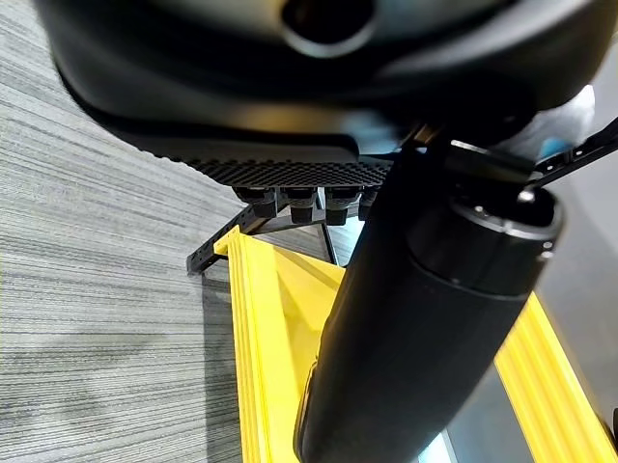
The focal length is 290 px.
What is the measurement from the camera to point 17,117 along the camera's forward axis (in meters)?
0.563

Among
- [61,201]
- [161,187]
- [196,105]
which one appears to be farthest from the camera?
[161,187]

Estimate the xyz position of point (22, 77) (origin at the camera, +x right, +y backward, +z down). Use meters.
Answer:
(-0.622, -0.600, -0.344)

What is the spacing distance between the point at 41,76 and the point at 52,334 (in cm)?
56.4

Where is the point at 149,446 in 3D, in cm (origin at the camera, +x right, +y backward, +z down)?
(-29.6, -50.6, 35.2)

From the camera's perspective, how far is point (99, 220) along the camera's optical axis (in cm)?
60.2

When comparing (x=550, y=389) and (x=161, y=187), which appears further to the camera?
(x=161, y=187)

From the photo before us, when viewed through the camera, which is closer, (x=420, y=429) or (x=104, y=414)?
(x=420, y=429)

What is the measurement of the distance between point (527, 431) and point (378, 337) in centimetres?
29.0

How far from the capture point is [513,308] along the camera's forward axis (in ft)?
0.203

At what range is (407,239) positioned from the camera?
6.1cm

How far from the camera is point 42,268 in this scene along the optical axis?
19.62 inches

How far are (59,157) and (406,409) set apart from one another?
78.6cm

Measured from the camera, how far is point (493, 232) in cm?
5.5

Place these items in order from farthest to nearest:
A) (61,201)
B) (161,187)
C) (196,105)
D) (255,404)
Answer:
(161,187) → (61,201) → (255,404) → (196,105)

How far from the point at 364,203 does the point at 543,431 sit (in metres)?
0.272

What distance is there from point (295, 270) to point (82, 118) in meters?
0.597

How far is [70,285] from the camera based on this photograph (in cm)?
51.7

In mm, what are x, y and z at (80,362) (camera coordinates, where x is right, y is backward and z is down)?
(-395, -484, 198)

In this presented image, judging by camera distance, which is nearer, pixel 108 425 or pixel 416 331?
pixel 416 331

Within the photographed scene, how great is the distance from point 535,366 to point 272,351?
387 millimetres

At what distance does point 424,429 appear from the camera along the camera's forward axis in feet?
0.271

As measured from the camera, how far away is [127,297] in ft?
1.897
